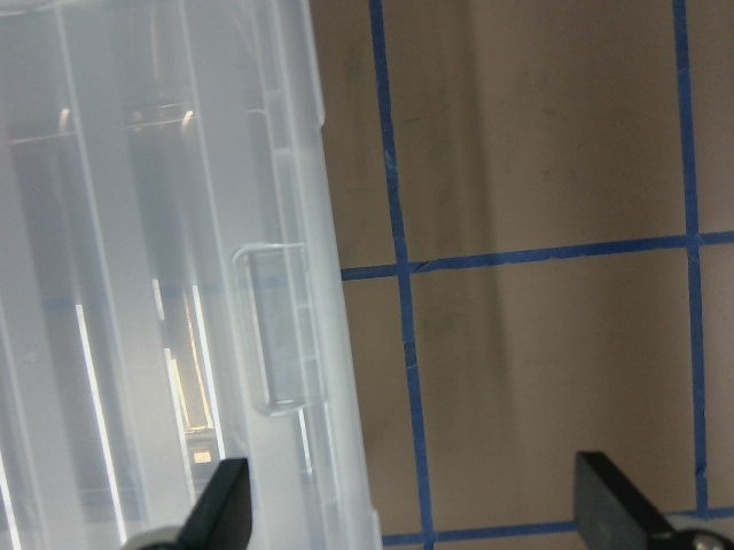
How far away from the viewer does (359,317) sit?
44.6 cm

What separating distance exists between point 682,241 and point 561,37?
0.627 ft

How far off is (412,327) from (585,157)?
19.6 centimetres

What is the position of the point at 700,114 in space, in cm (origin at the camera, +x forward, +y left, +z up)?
(42.2, -26.3, 12.8)

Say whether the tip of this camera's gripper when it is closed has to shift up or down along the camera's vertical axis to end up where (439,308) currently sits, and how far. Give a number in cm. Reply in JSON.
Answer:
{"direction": "up", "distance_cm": 3.0}

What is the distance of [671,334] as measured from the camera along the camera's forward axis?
0.441 metres

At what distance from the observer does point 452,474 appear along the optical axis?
45.9cm

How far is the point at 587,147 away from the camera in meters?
0.427

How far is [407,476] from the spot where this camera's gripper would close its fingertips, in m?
0.322

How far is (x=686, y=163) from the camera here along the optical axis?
0.426 metres

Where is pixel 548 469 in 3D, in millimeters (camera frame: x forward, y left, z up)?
(456, -153, -166)

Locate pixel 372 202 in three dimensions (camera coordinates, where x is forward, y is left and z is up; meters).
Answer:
(0.436, -0.002, 0.060)

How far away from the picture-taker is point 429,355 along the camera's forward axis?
0.448 meters

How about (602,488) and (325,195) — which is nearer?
(602,488)

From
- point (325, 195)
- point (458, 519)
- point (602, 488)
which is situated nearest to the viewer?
point (602, 488)

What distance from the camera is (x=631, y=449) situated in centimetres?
45.2

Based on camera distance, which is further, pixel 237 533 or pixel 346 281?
pixel 346 281

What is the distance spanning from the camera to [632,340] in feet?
1.452

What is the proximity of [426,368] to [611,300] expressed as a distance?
16.3 cm

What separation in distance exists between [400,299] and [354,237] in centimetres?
6.4

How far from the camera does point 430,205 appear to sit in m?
0.435

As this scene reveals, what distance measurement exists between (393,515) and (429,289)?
0.200 m

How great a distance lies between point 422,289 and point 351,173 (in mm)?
112

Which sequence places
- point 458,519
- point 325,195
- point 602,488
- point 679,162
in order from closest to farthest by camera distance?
point 602,488 → point 325,195 → point 679,162 → point 458,519

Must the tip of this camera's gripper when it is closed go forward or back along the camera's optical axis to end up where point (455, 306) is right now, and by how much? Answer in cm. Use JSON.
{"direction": "forward", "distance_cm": 28.3}

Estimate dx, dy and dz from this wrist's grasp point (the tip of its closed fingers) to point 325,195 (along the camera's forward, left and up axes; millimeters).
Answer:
(121, 35, 100)

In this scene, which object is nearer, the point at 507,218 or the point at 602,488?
the point at 602,488
